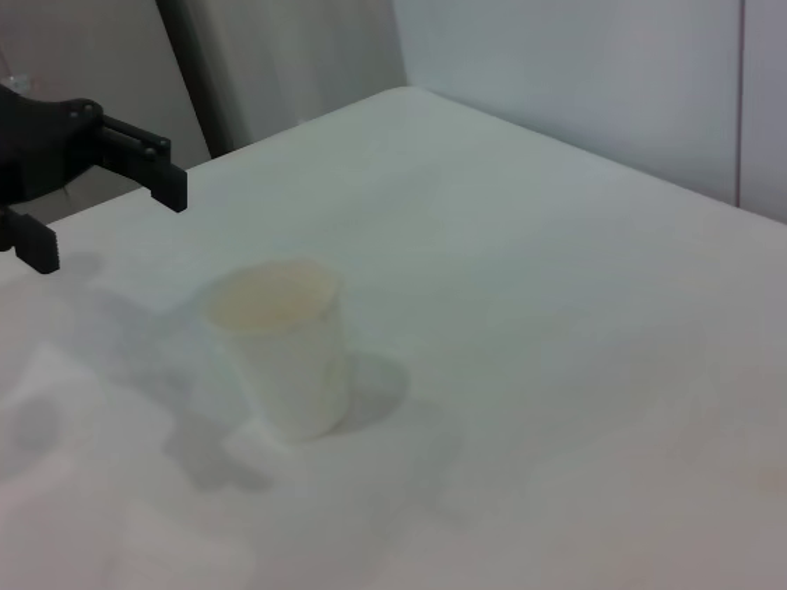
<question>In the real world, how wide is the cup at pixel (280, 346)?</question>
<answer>2.4 inches.</answer>
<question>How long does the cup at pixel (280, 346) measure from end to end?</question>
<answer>3.9 inches.</answer>
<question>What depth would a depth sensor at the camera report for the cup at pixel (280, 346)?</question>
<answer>16.7 inches.</answer>
